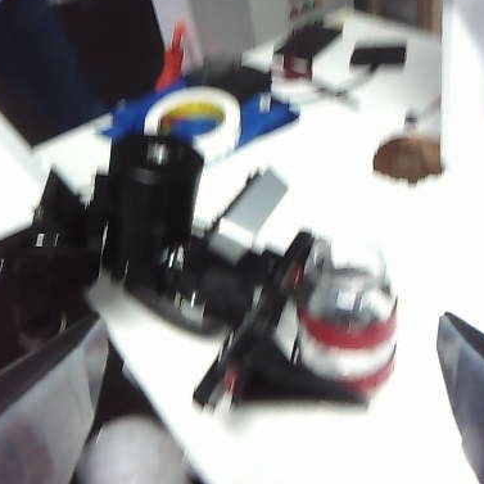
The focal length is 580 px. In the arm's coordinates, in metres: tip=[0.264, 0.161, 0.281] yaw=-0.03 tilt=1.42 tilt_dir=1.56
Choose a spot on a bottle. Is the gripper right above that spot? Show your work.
Bottle: pixel (347, 319)
Spot straight below the gripper: below the picture
Error right in the picture ≈ 0.032 m
Error up in the picture ≈ 0.165 m
Picture right, in the arm's axes = (cos(yaw), sin(yaw)) = (cos(-0.03), sin(-0.03)) = (1.000, -0.030)
Picture up, in the arm's axes = (-sin(yaw), cos(yaw)) = (0.030, 1.000)
Move = error right * picture right + error up * picture up = 0.032 * (1.000, -0.030) + 0.165 * (0.030, 1.000) = (0.037, 0.164) m
New position = tip + move = (0.264, 0.161) + (0.037, 0.164) = (0.301, 0.325) m
Distance to move = sqrt(0.037^2 + 0.164^2) = 0.168 m
Lined up (within 0.02 m)? 0.168 >= 0.02, so no
